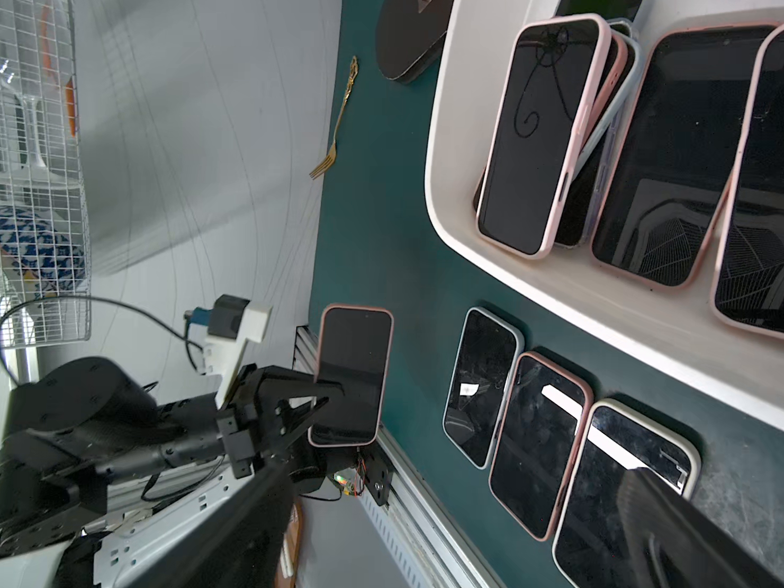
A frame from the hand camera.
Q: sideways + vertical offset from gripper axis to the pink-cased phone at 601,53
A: 0.095 metres right; 0.112 metres up.
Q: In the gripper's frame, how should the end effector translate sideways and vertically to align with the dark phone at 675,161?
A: 0.151 metres right; 0.053 metres up.
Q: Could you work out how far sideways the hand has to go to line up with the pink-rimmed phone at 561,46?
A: 0.076 metres right.
